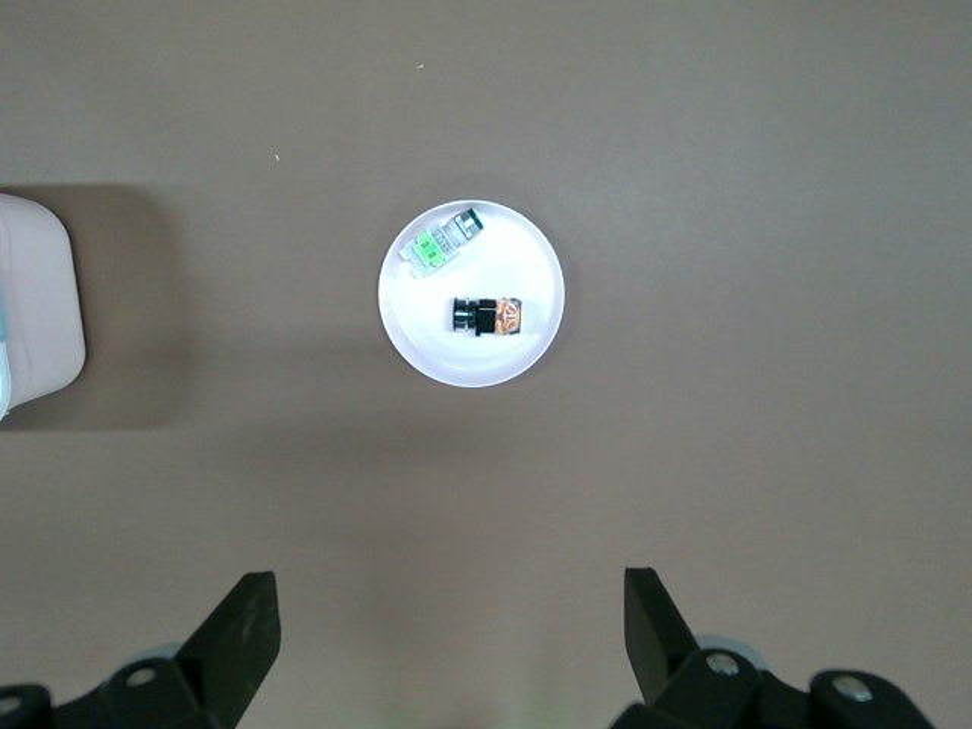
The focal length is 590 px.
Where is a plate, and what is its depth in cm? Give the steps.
Pixel: (511, 261)
Endpoints: (378, 293), (564, 293)
Size in the image = 564 - 378 = 186 px
True size ≈ 18.5 cm
Depth = focal length × true size / size in the image = 590 × 18.5 / 186 = 58.7 cm
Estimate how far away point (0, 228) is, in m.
0.493
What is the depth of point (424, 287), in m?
0.598
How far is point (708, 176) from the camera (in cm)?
57.3
